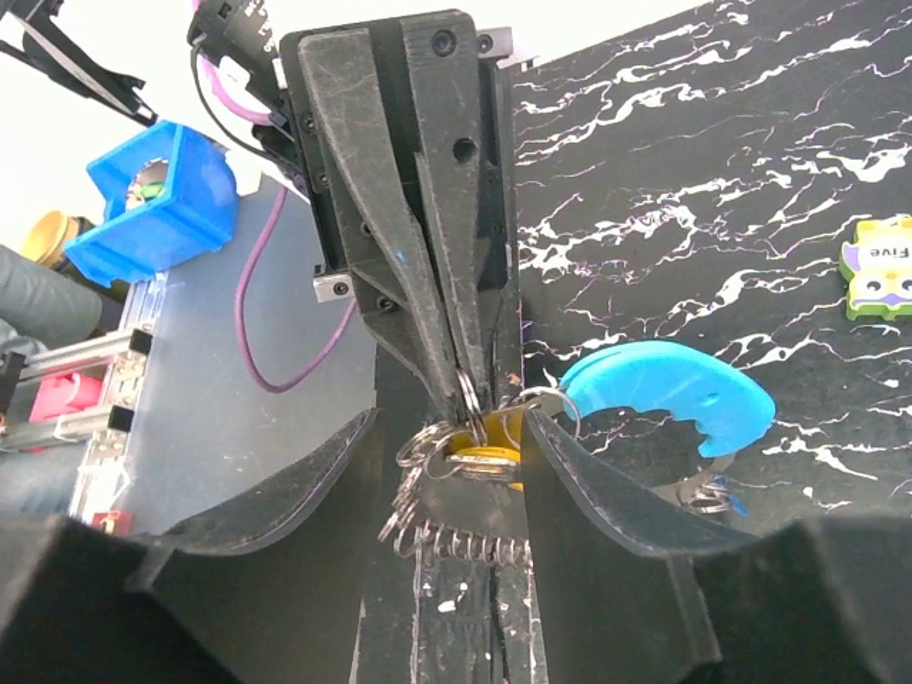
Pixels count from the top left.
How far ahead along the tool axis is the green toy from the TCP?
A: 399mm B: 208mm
B

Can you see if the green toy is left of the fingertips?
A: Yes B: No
B

